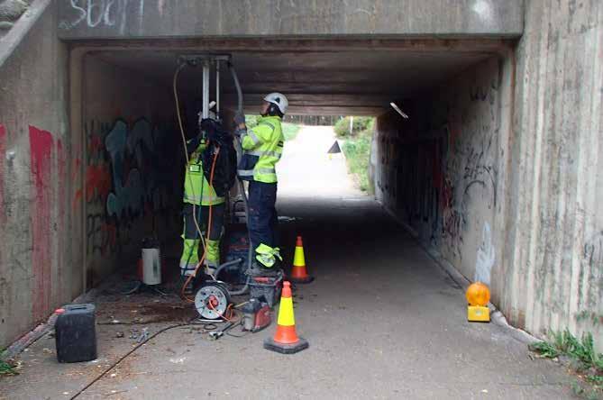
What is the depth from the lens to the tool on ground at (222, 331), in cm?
591.8
